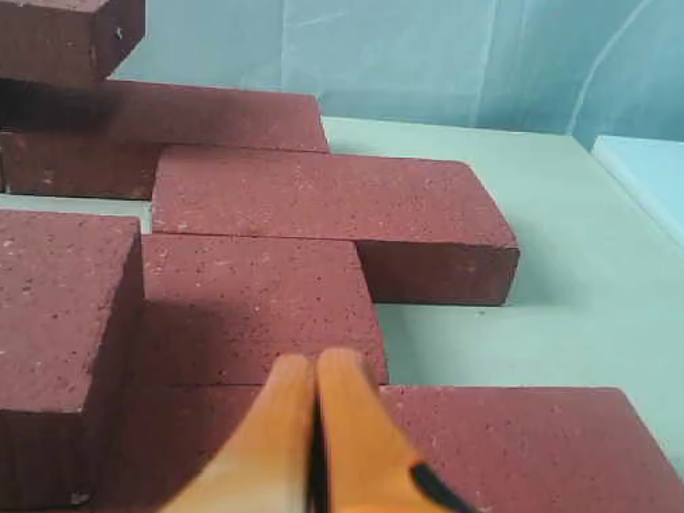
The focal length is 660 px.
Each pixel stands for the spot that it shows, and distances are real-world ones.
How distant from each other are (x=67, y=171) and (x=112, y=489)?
0.981 feet

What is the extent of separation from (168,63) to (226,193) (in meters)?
0.291

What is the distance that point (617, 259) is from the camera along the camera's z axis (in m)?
0.532

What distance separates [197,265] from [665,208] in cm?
42.9

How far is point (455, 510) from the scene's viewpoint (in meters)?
0.073

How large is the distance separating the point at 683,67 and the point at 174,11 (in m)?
0.537

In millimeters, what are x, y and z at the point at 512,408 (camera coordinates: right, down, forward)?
(78, 69, 310)

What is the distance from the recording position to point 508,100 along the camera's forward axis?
0.719 metres

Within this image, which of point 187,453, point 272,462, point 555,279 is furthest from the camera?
point 555,279

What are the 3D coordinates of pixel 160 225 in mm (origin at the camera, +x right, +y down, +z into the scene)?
(-107, -18, 389)

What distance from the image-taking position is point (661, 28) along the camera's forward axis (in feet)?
2.279

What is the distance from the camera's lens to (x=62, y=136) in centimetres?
46.3

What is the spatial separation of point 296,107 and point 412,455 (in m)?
0.503

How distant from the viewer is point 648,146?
0.700 meters

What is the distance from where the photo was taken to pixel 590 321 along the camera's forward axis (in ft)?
1.505

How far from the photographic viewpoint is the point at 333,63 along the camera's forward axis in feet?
2.220

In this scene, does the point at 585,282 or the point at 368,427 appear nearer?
the point at 368,427

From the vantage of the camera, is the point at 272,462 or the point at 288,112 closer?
the point at 272,462

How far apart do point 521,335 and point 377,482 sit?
1.227 ft

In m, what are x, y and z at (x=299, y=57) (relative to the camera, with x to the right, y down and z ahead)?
(-0.043, -0.203, 0.668)

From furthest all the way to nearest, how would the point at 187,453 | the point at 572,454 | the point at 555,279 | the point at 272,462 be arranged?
the point at 555,279
the point at 572,454
the point at 187,453
the point at 272,462

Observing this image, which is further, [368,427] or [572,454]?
[572,454]

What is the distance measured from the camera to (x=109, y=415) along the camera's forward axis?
0.843 ft
